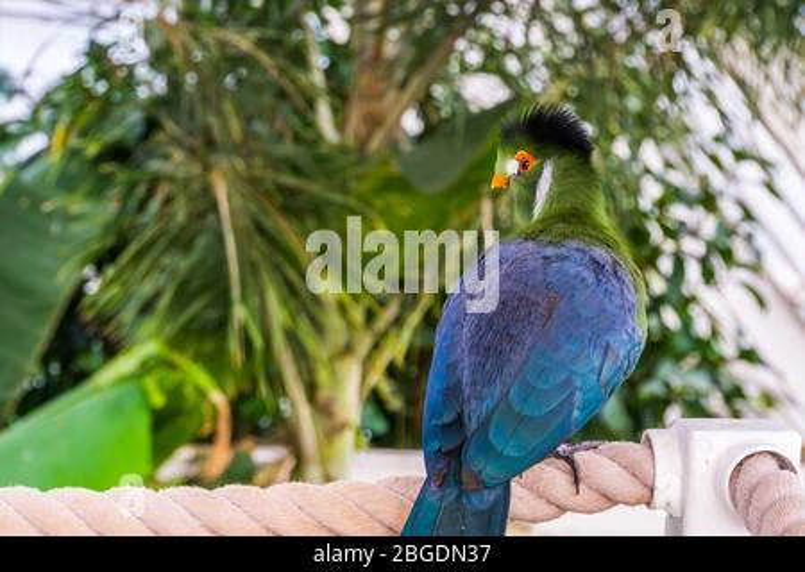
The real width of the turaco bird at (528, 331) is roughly 12 centimeters.
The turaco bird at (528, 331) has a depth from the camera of 105 centimeters.
